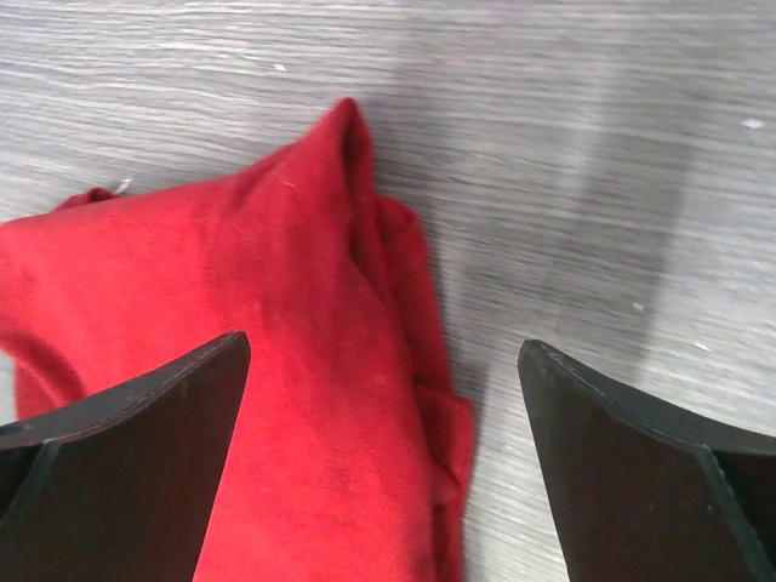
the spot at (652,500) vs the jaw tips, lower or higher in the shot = lower
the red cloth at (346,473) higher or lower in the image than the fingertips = lower
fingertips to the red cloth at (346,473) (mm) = 54
